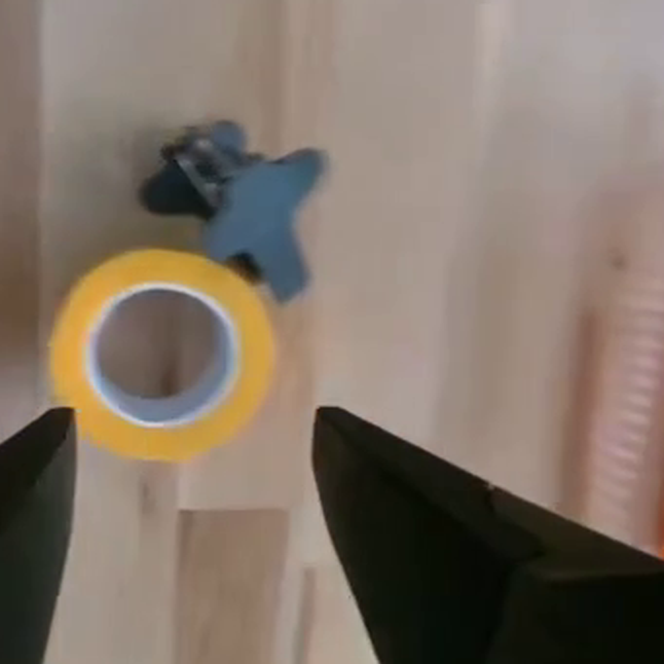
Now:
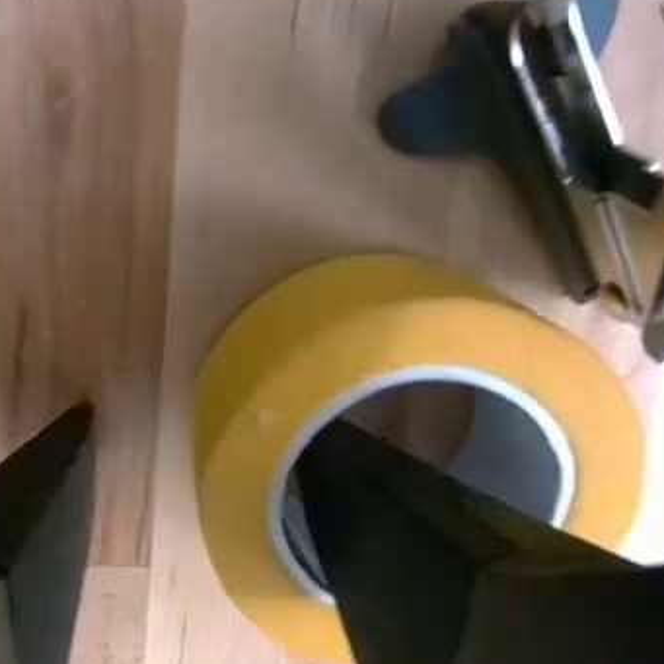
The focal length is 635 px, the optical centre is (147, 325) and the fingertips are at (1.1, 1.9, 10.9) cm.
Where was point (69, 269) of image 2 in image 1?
out of view
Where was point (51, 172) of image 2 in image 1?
out of view
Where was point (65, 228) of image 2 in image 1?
out of view
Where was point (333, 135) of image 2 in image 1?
[121, 207]
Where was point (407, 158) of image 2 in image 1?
[158, 216]
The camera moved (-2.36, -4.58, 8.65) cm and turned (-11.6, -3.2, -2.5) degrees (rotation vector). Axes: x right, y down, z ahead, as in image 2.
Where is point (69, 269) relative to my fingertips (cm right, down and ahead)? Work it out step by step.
Same point in image 1: out of view, so can't triangulate
Depth: about 9.8 cm
Right of the camera = (x - centre x) * depth / focal length = (69 - 147) * 9.8 / 635 = -1.2 cm
Down from the camera = (y - centre y) * depth / focal length = (269 - 325) * 9.8 / 635 = -0.9 cm
From the fingertips = (right, down, depth) - fingertips = (-1.2, -0.9, 9.8) - (1.1, 1.9, 10.9) = (-2.3, -2.8, -1.1) cm
Would closing now pinch that exact spot? no
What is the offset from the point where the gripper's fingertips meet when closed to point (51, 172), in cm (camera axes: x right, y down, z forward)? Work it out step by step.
Same point in image 1: out of view, so can't triangulate
Depth: about 9.3 cm
Right of the camera = (x - centre x) * depth / focal length = (51 - 147) * 9.3 / 635 = -1.4 cm
Down from the camera = (y - centre y) * depth / focal length = (172 - 325) * 9.3 / 635 = -2.2 cm
From the fingertips = (right, down, depth) - fingertips = (-1.4, -2.2, 9.3) - (1.1, 1.9, 10.9) = (-2.5, -4.1, -1.6) cm
Would closing now pinch that exact spot? no
